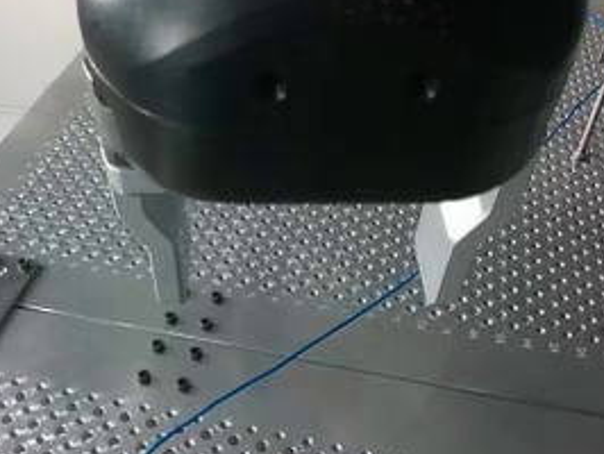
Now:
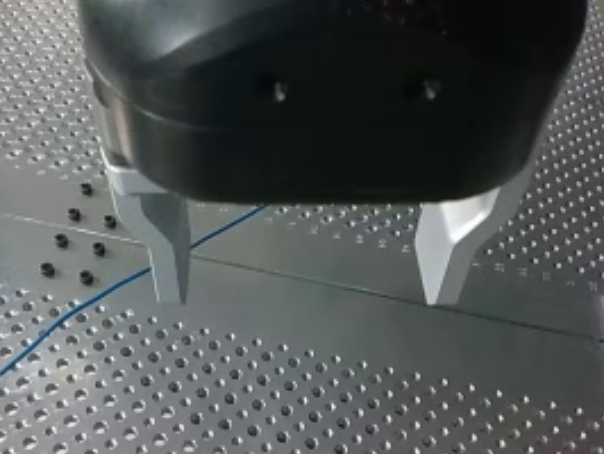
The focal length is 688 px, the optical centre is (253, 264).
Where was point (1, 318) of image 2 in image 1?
[98, 431]
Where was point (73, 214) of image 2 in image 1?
[170, 318]
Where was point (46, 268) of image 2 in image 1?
[143, 376]
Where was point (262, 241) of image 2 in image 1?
[366, 340]
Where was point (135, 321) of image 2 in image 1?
[234, 431]
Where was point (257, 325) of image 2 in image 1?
[366, 435]
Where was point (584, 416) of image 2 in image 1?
out of view
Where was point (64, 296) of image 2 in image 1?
[162, 405]
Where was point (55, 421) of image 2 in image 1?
out of view
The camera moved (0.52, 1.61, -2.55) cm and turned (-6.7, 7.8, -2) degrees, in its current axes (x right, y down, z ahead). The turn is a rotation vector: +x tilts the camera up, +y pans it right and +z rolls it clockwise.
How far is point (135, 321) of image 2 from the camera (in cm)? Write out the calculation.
In image 1: (234, 431)
Lens distortion: small
Without the rotation = (234, 431) rotated by (6.7, -7.8, 2) degrees = (136, 347)
Disparity in y = 347 − 321 = 26 px
Pixels from centre = 347 − 264 = 83 px
Depth = (focal length × move down − pixels from centre × move ahead) / disparity = (688 × 1.61 − 83 × (-2.55)) / 26 = (1107.68 − (-211.65)) / 26 = 1319.33 / 26 = 50.7 cm
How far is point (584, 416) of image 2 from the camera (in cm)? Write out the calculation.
In image 1: out of view, so can't triangulate
Depth ≈ 50.4 cm
